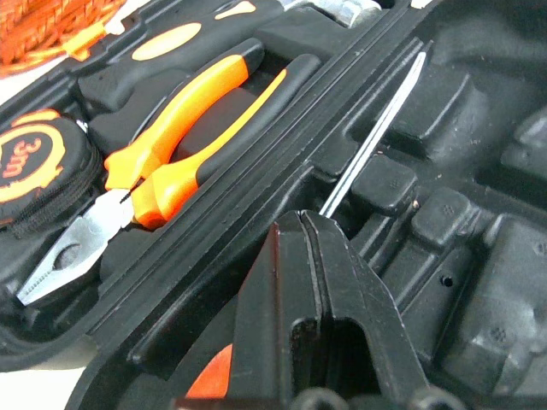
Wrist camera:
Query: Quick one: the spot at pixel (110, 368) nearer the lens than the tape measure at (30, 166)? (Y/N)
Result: Y
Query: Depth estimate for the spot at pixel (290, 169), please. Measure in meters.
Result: 0.108 m or so.
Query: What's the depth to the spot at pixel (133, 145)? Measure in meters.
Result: I'd estimate 0.128 m.
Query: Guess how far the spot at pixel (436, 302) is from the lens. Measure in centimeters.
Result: Roughly 8.8 cm.
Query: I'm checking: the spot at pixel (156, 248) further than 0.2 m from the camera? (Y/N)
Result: N
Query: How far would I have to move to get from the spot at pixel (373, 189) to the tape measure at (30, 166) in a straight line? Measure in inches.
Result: That's roughly 4.8 in.
